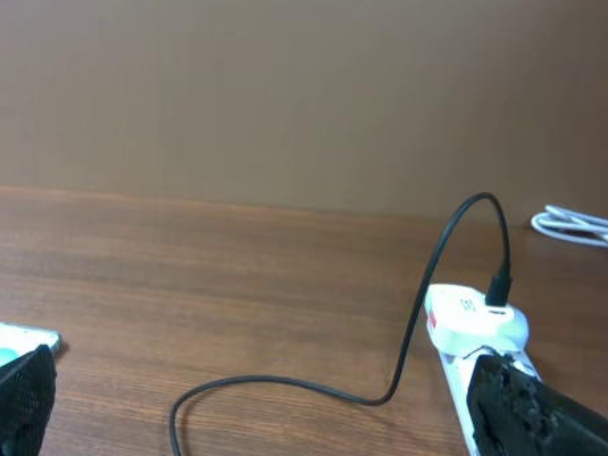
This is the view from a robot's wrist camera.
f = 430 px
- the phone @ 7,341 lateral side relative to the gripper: Left.
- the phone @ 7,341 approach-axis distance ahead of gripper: 0.207 m.
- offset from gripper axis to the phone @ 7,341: Left by 0.215 m / down by 0.171 m.
